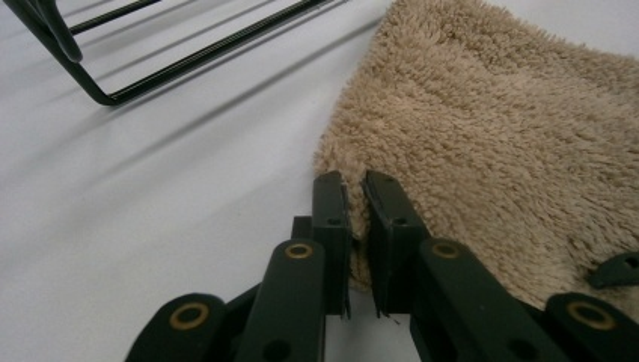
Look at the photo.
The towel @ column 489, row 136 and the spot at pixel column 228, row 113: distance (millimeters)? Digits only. 92
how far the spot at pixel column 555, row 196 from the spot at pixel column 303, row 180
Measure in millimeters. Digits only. 79
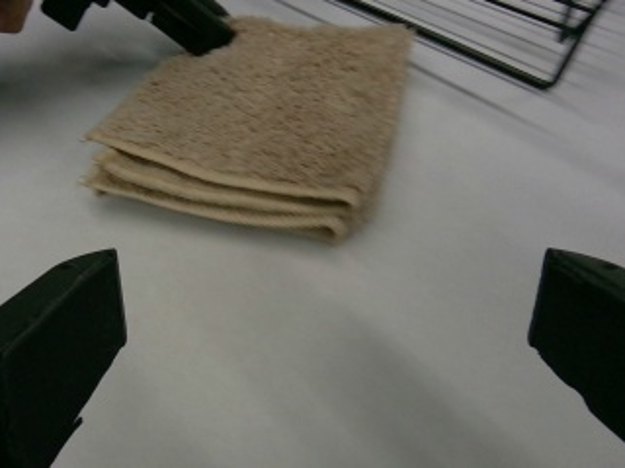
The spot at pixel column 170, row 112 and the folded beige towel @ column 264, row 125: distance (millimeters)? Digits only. 48
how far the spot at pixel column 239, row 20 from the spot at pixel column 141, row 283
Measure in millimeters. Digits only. 156
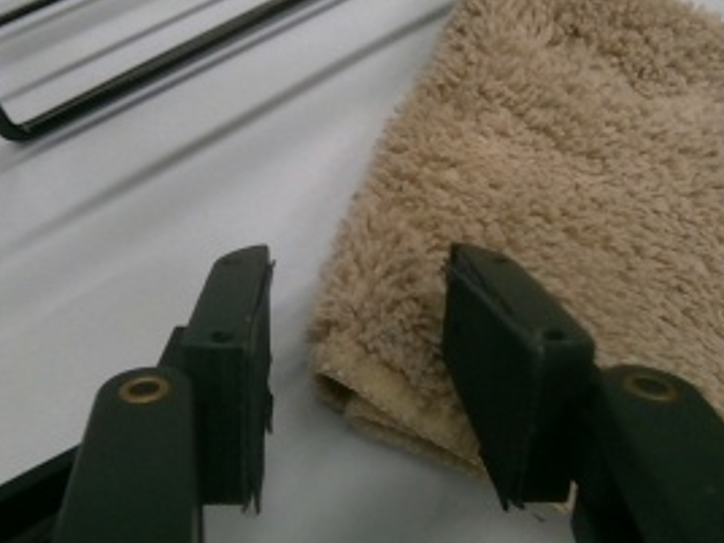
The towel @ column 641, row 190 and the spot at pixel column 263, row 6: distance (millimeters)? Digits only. 106
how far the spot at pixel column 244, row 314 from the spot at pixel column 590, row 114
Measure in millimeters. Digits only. 87
